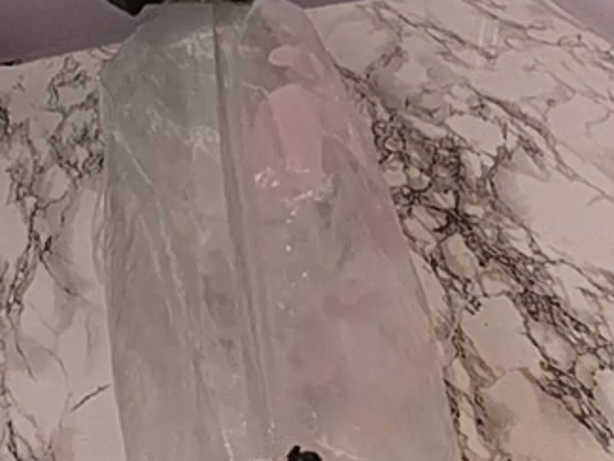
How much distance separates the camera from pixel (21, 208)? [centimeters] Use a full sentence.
The distance from the camera to pixel (21, 208) is 46.1 centimeters.
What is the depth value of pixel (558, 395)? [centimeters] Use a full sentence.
Pixel (558, 395) is at a depth of 35.5 centimeters.
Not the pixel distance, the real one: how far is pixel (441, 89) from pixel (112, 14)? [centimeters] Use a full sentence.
Taking depth into account, pixel (441, 89) and pixel (112, 14) are 37.6 centimeters apart.
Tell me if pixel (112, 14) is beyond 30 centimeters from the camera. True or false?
True.
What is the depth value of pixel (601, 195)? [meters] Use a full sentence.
From where the picture was taken, pixel (601, 195) is about 0.476 meters away.
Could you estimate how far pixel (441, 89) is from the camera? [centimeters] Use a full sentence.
Seen from the camera, pixel (441, 89) lies at a depth of 57.7 centimeters.
